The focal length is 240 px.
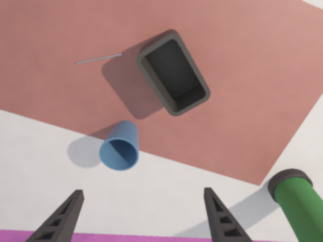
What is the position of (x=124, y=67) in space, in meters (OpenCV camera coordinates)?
(-0.066, -0.095, 0.424)

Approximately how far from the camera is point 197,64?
420 mm

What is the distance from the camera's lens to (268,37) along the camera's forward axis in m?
0.399

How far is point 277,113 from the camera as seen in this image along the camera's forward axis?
0.460 metres

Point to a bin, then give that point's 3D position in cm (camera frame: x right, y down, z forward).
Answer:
(173, 73), at (2.1, -8.5, 42.5)

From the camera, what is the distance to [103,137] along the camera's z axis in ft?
1.601

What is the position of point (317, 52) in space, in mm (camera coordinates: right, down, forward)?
(268, -117, 409)

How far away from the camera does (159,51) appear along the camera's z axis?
0.408 meters

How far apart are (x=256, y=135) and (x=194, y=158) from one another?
13.7 centimetres

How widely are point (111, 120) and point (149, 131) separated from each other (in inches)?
3.08

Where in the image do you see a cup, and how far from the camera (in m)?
(120, 148), 0.462 m

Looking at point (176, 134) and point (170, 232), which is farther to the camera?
point (170, 232)

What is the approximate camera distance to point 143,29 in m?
0.396

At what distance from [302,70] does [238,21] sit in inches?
5.83

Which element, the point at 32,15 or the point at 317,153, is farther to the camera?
the point at 317,153

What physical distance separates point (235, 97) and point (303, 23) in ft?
0.526

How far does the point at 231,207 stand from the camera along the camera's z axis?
1.873 ft

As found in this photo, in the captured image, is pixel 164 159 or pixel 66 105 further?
pixel 164 159

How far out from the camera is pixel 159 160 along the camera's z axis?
51.5cm
